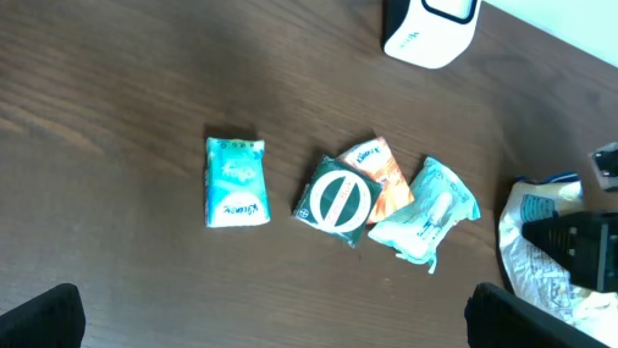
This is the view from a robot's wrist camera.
Sighting down the gripper, is the snack bag at [237, 200] within 5 cm of that line?
No
State whether the orange packet at [370, 158] appears left or right of the gripper.
Right
Estimate how much forward motion is left before the fingertips come level with the orange packet at [370, 158].
About 28.3 cm
Going 10 cm along the direction the fingers point: short of the snack bag at [237, 200] still?
Yes
